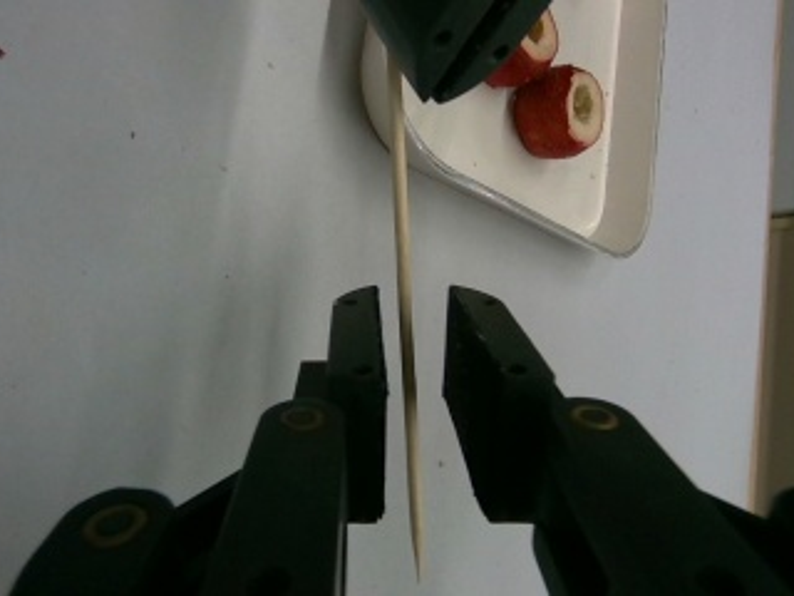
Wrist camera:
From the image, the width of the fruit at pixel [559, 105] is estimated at 3 cm.
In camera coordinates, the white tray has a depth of 22 cm.
